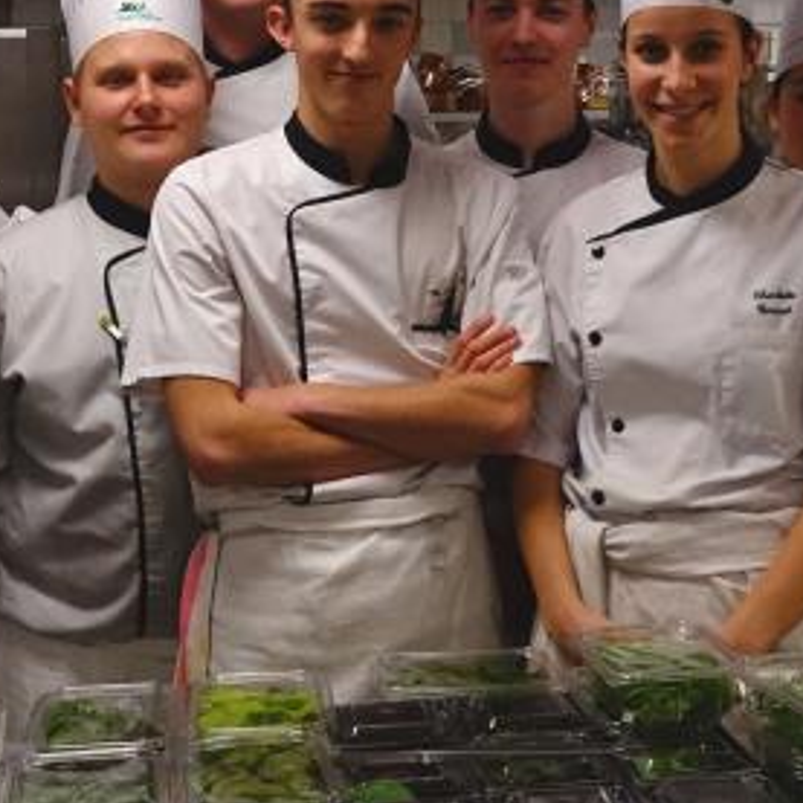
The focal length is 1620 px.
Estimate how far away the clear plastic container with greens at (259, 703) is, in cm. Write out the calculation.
Edge pixels: (190, 706), (328, 698)
Actual span: about 12.4 cm
Apparent span = sqrt((328 - 190)^2 + (706 - 698)^2) = 138 px
Distance = focal length * actual span / apparent span = 1620 * 12.4 / 138 = 145.6 cm
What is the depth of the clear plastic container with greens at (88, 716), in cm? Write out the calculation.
Edge pixels: (32, 721), (167, 711)
Actual span: about 11.8 cm
Apparent span = sqrt((167 - 32)^2 + (721 - 711)^2) = 135 px
Distance = focal length * actual span / apparent span = 1620 * 11.8 / 135 = 141.6 cm
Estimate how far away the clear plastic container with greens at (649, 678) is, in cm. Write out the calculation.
Edge pixels: (579, 684), (739, 685)
Actual span: about 14.1 cm
Apparent span = sqrt((739 - 579)^2 + (685 - 684)^2) = 160 px
Distance = focal length * actual span / apparent span = 1620 * 14.1 / 160 = 142.8 cm
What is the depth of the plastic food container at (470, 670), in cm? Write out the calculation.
Edge pixels: (374, 684), (544, 675)
Actual span: about 16.2 cm
Apparent span = sqrt((544 - 374)^2 + (684 - 675)^2) = 170 px
Distance = focal length * actual span / apparent span = 1620 * 16.2 / 170 = 154.4 cm
